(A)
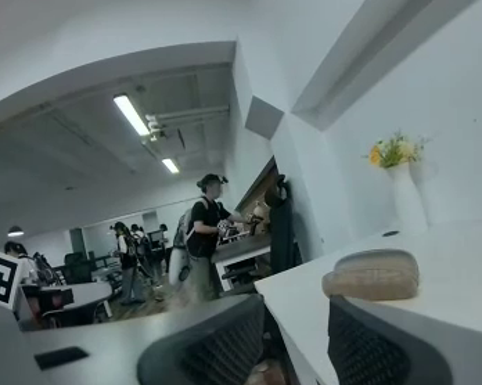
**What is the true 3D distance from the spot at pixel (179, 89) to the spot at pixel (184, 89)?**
My estimate is 0.09 m.

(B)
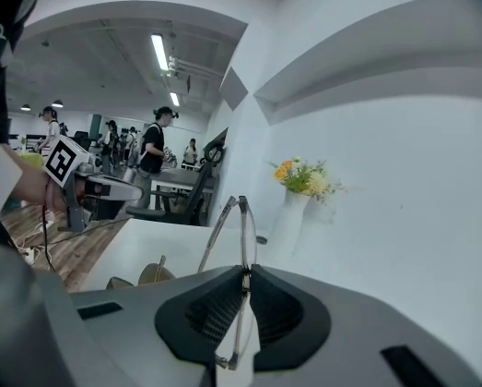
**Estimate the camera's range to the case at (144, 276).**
Around 0.21 m.

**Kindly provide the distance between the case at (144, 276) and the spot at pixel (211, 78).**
Approximately 3.84 m.

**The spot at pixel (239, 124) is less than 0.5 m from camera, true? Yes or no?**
No

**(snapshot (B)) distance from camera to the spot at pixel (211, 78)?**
Estimated at 2.72 m.

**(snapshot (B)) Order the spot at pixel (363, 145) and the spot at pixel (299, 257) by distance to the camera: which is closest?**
It's the spot at pixel (363, 145).

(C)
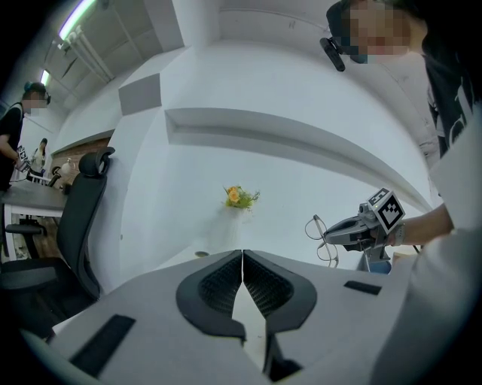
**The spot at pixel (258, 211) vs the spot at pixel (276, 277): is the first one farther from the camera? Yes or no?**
Yes

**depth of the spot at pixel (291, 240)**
Estimated at 0.57 m.

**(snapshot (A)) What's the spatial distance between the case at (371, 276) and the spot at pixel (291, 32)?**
roughly 1.13 m

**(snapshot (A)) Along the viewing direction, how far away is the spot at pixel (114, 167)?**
Approximately 5.05 m.

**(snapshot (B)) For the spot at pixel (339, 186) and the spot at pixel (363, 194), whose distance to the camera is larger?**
It's the spot at pixel (339, 186).

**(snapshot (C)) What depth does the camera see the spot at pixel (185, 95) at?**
Depth: 0.54 m.

